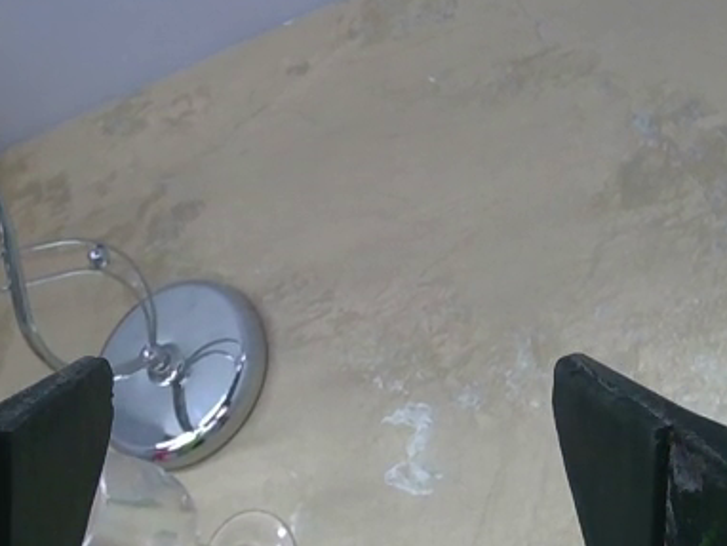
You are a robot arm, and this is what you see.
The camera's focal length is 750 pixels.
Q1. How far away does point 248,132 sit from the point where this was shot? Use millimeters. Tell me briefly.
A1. About 665 mm from the camera.

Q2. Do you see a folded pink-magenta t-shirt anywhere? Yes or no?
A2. No

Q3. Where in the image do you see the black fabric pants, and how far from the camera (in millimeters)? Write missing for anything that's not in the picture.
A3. missing

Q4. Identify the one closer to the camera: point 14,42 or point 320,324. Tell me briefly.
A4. Point 320,324 is closer.

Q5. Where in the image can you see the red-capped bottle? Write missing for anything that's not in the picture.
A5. missing

